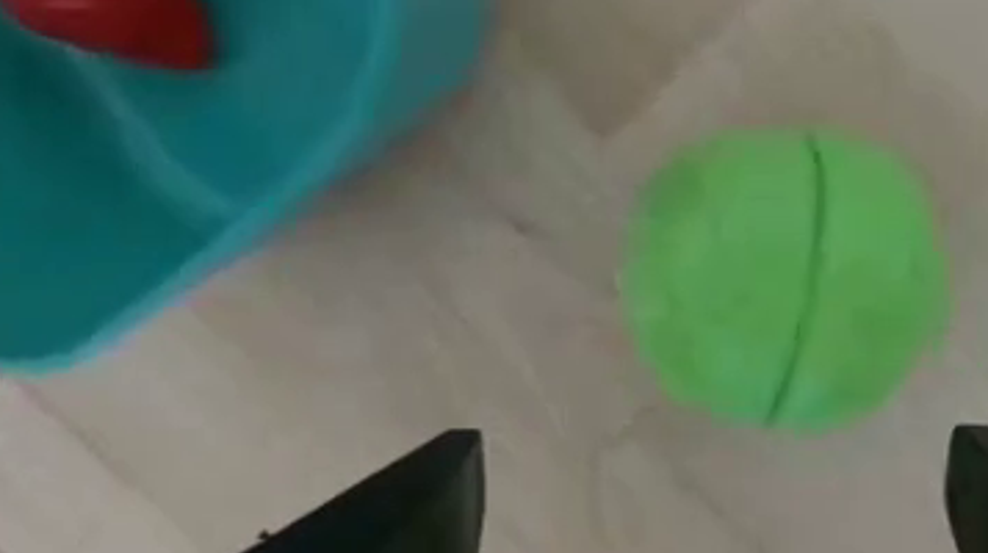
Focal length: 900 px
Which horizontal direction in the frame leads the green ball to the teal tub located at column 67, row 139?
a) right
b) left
b
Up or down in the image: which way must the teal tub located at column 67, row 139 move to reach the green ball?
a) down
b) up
a
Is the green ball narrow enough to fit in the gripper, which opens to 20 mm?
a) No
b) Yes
a
